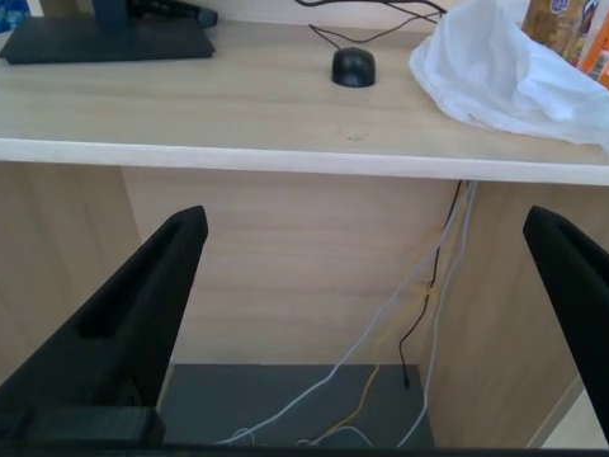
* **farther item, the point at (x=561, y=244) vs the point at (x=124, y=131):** the point at (x=124, y=131)
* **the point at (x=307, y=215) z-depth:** 90.6 cm
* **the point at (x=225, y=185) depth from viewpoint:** 86.4 cm
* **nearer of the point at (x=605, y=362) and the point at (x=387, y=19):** the point at (x=605, y=362)
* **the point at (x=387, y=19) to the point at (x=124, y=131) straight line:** 50.8 cm
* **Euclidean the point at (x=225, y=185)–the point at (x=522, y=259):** 57.8 cm
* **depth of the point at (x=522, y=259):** 65.2 cm
